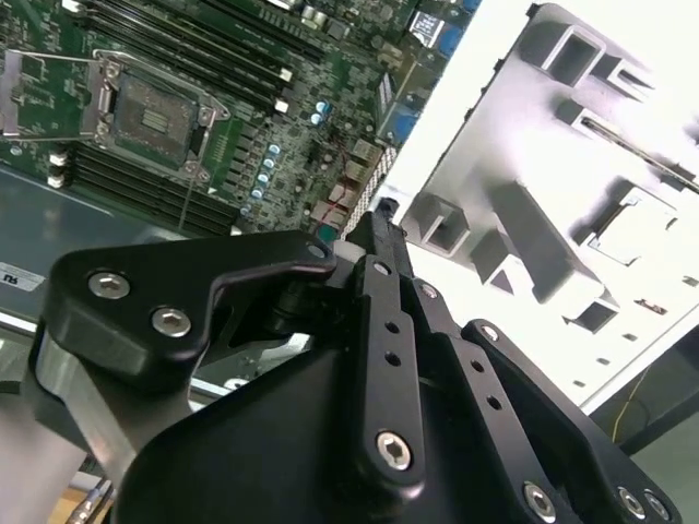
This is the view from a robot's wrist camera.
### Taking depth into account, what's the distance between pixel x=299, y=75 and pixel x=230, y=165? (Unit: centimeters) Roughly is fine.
approx 9 centimeters

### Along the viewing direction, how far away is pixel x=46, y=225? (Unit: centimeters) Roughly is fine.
Around 33 centimeters.

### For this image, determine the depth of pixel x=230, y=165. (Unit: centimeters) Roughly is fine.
The depth is 34 centimeters.

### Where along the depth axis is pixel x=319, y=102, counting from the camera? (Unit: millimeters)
Somewhere near 315 millimeters.

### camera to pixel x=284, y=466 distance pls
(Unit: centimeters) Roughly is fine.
Looks like 6 centimeters.

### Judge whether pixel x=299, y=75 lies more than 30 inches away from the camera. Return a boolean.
False

